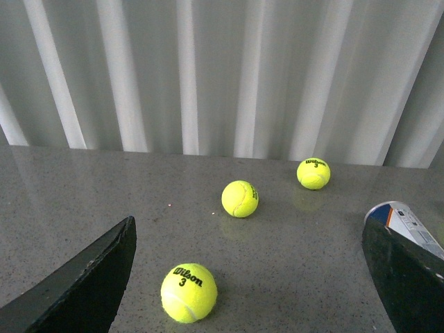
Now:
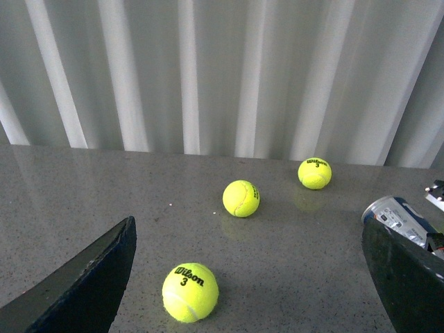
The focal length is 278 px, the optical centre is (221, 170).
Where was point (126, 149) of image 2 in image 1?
[125, 150]
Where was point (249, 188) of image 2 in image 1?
[248, 188]
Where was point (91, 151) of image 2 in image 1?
[90, 152]
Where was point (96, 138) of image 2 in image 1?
[95, 139]
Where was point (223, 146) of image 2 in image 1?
[222, 146]
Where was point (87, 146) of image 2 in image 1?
[86, 147]
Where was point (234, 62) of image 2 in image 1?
[233, 62]
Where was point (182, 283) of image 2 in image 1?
[180, 283]
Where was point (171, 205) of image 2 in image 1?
[169, 205]
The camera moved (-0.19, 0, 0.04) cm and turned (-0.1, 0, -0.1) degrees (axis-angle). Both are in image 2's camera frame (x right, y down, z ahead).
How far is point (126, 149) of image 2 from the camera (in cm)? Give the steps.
In image 1: (125, 150)
Lens distortion: small
Corrected for the turn = (125, 150) rotated by (0.1, 0, 0.1) degrees = (125, 149)
Disparity in x = 125 - 126 = -1 px, too small to triangulate
Depth by eye ≈ 72.3 cm
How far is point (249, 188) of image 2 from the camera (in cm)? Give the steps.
In image 1: (248, 188)
Lens distortion: small
Corrected for the turn = (248, 188) rotated by (0.1, 0, 0.1) degrees = (248, 188)
Disparity in x = 248 - 249 = -1 px, too small to triangulate
Depth by eye ≈ 48.7 cm
